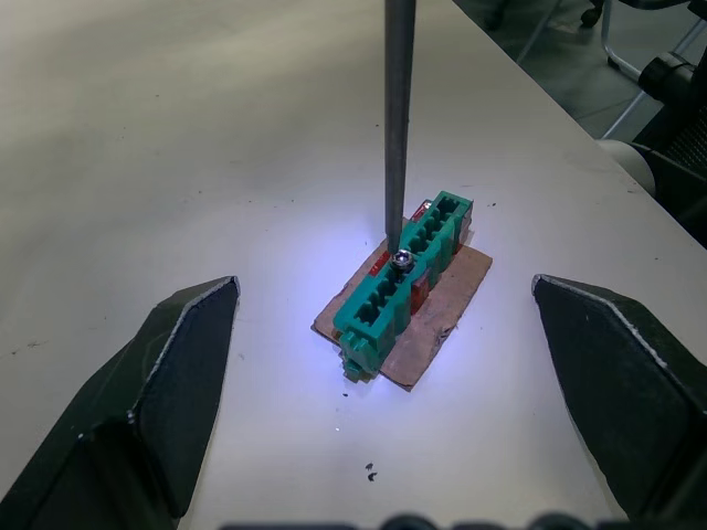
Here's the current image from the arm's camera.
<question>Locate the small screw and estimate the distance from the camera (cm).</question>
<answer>[402, 260], 9.6 centimetres</answer>
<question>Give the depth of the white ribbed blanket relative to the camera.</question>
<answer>white ribbed blanket not found</answer>
